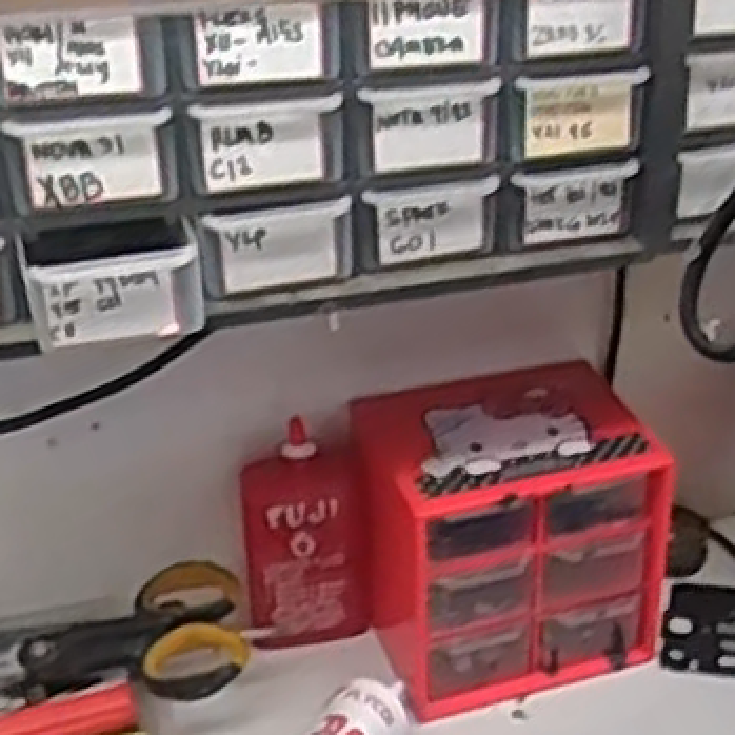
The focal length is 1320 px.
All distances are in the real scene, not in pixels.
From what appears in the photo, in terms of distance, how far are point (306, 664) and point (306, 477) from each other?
4.02 inches

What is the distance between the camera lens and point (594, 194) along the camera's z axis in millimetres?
482

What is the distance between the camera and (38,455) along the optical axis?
604mm

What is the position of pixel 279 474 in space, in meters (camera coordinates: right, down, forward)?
(-0.040, 0.050, 0.618)

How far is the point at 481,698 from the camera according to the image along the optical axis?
2.008 ft

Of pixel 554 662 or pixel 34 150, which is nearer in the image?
pixel 34 150

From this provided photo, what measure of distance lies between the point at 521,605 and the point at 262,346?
0.546 feet

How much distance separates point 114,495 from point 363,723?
0.513ft

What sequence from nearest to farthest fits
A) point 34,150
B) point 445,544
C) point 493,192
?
point 34,150, point 493,192, point 445,544

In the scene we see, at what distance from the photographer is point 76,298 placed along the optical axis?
1.380 feet

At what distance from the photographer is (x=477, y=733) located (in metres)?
0.604

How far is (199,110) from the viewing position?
16.96 inches

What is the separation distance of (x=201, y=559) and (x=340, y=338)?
0.123m

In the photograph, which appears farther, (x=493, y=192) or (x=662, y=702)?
(x=662, y=702)

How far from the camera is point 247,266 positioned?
0.454 meters

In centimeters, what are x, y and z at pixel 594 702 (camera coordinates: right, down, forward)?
(10.7, 15.9, 61.4)

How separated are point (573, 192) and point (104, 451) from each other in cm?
25.1

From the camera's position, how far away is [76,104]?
0.420 meters

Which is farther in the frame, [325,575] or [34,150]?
[325,575]

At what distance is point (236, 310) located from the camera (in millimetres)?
462

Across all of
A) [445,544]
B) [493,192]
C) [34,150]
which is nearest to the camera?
[34,150]

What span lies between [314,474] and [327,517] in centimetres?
2.2

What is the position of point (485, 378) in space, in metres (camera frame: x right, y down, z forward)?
(0.058, 0.005, 0.645)
